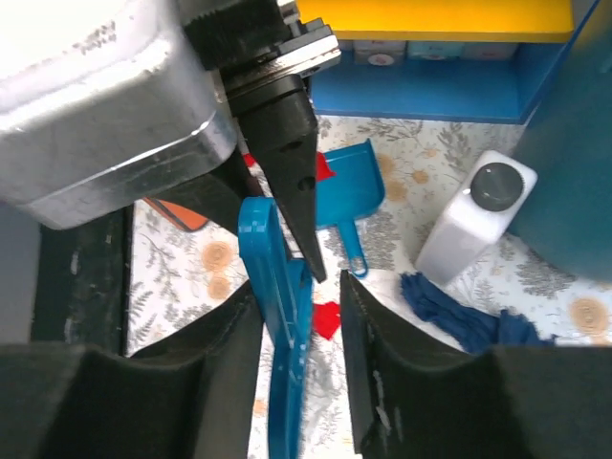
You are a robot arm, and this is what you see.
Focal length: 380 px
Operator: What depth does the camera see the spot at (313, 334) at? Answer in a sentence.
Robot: From the lens, the spot at (313, 334) is about 430 mm away.
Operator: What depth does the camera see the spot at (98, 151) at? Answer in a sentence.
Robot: From the lens, the spot at (98, 151) is about 62 mm away.
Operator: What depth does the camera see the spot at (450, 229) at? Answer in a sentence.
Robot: From the lens, the spot at (450, 229) is about 301 mm away.
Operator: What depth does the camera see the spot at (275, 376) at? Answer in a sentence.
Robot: From the lens, the spot at (275, 376) is about 146 mm away.
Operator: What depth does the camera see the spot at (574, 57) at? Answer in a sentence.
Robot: From the lens, the spot at (574, 57) is about 279 mm away.
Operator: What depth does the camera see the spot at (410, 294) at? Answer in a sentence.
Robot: From the lens, the spot at (410, 294) is about 398 mm away.
